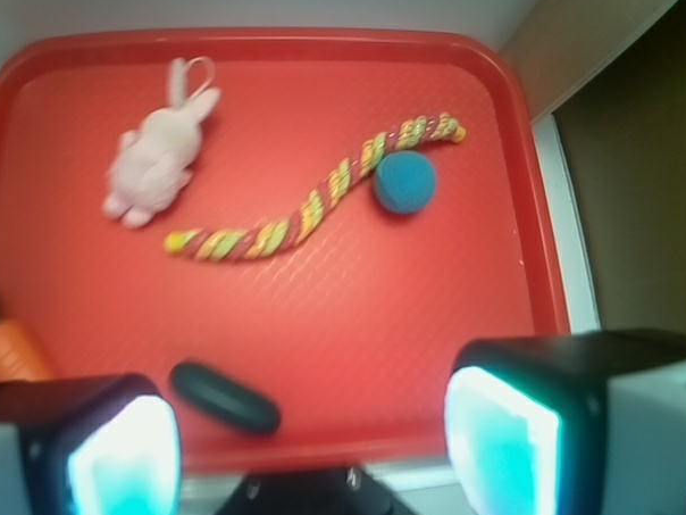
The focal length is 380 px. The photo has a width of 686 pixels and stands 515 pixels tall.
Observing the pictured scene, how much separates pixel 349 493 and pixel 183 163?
23.1 cm

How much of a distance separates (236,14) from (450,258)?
23.9cm

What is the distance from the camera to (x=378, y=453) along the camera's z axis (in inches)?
8.96

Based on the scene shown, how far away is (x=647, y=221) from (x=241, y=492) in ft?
1.03

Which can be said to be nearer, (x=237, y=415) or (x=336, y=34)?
(x=237, y=415)

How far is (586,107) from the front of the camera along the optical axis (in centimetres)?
28.7

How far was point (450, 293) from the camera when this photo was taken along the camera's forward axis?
26.6cm

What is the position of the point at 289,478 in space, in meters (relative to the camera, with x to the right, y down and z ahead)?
(-0.032, 0.133, 0.218)

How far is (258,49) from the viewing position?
0.28 m

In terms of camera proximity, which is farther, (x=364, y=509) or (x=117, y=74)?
(x=117, y=74)

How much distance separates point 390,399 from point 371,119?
0.661ft

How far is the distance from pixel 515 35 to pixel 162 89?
10.98 inches

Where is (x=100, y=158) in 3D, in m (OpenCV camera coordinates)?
(-0.171, -0.070, 0.249)

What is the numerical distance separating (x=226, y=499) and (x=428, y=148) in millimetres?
277

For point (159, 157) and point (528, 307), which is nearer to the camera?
point (159, 157)

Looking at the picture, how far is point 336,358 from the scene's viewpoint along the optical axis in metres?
0.24

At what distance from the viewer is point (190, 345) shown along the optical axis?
23.3 centimetres

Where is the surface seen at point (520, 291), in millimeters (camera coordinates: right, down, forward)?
(129, 25, 275)

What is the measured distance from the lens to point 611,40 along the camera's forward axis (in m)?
0.21

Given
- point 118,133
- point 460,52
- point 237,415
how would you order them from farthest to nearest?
point 460,52 → point 118,133 → point 237,415

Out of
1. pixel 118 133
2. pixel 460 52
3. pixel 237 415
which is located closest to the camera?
pixel 237 415

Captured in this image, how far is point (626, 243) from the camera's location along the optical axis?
26.4 centimetres

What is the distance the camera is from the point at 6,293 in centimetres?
22.0
